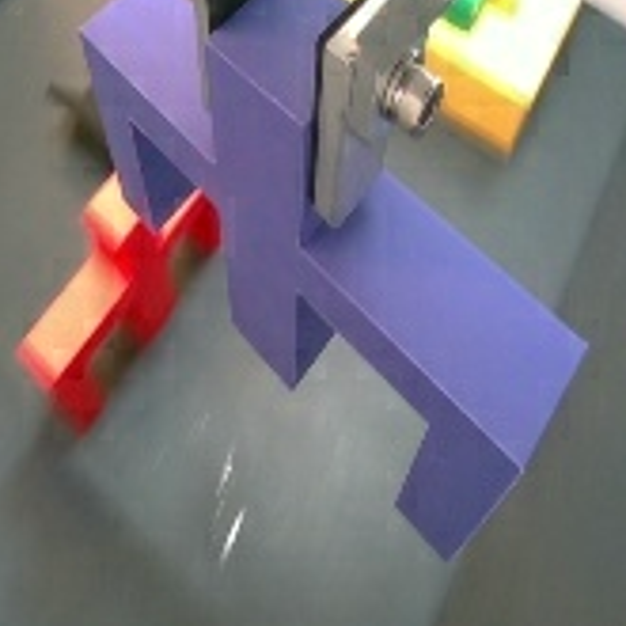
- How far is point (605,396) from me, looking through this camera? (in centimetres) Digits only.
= 37.4
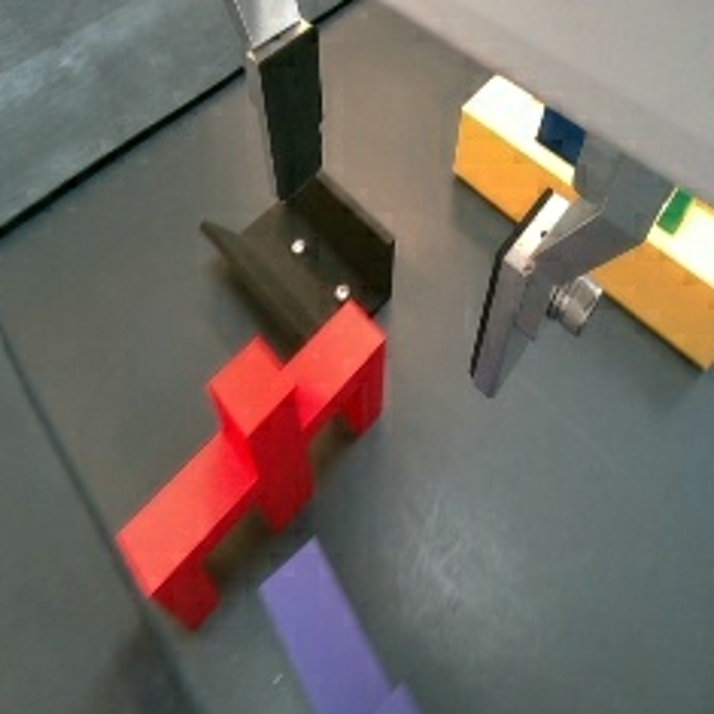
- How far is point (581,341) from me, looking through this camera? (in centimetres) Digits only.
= 35.2
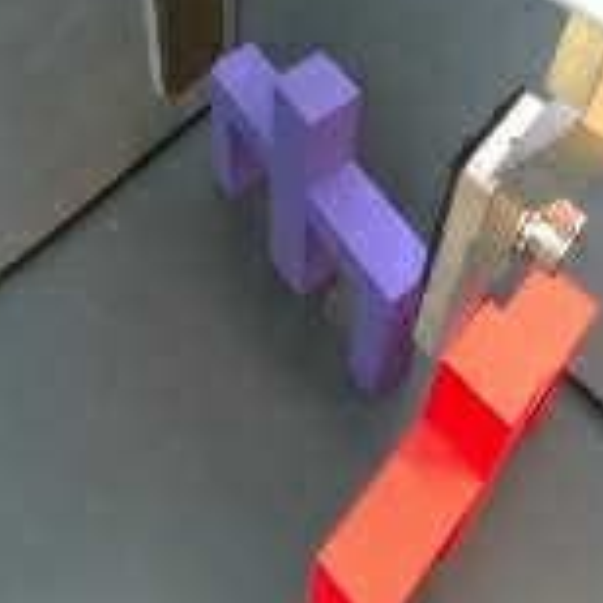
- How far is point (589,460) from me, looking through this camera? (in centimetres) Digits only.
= 32.4
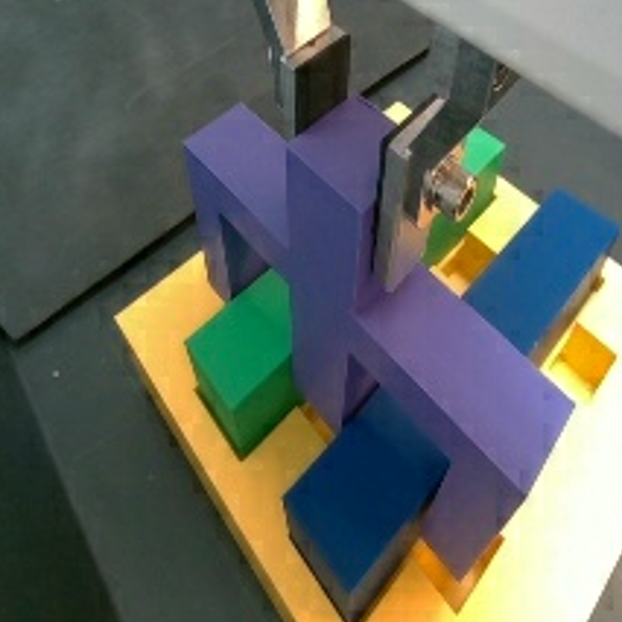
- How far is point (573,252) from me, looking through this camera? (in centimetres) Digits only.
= 22.5
